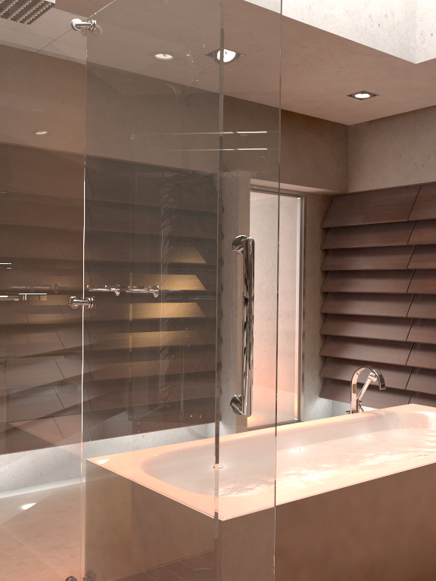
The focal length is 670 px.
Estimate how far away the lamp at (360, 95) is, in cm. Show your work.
Opposite edges: (351, 97), (375, 93)
True span ≈ 16.9 cm
Span in the image = sqrt((375 - 351)^2 + (97 - 93)^2) = 24 px
Depth = focal length * true span / span in the image = 670 * 16.9 / 24 = 471.8 cm
